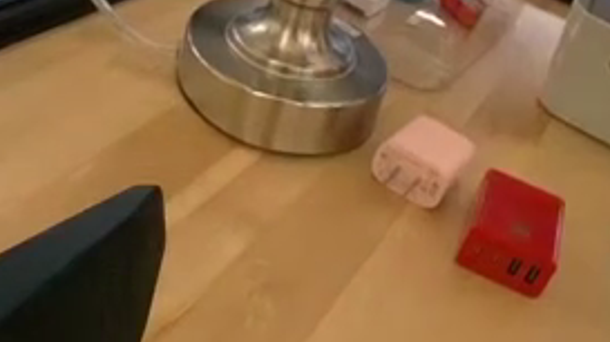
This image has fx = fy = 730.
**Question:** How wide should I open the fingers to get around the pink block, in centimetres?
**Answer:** 4.6 cm

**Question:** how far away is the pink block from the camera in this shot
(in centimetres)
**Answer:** 39.3 cm

